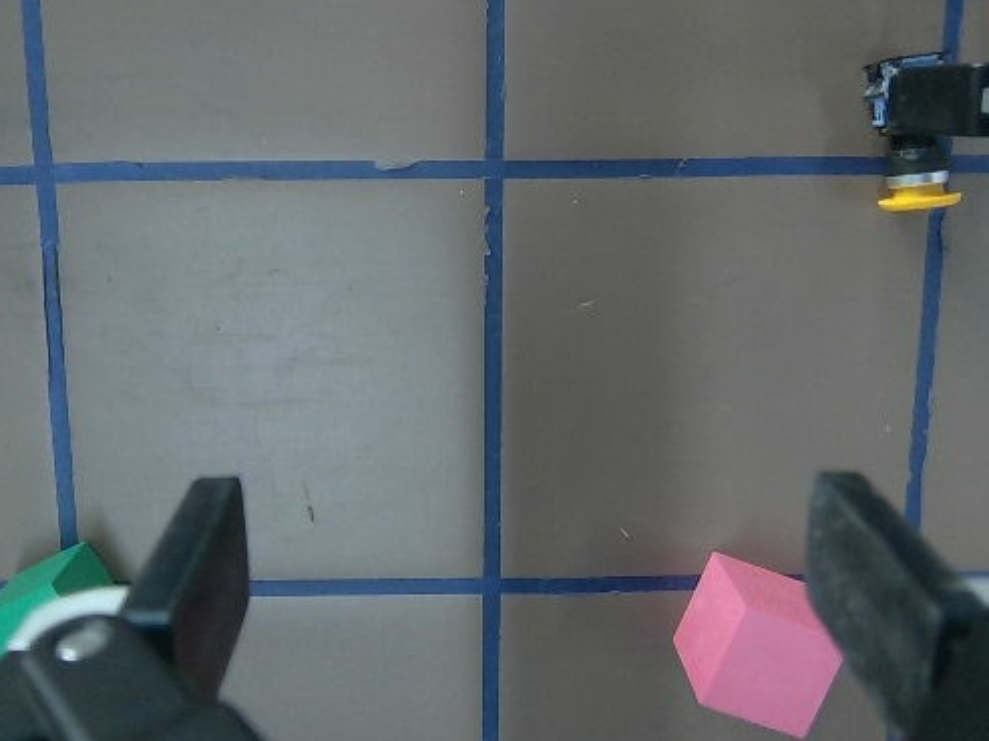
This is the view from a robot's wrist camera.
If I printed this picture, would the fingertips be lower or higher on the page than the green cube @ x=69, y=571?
The fingertips are higher in the picture.
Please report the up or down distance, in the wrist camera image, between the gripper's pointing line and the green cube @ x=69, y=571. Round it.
Target offset 19 cm down.
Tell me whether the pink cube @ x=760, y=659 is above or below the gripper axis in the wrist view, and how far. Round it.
Nudge it 22 cm down.
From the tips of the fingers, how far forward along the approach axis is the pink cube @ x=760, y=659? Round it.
Roughly 28 cm ahead of the tips.
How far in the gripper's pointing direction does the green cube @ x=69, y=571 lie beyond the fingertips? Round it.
Still 30 cm.
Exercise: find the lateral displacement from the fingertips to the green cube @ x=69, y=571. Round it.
23 cm left, roughly.
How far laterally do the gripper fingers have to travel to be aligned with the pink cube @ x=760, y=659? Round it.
Something like 13 cm right.
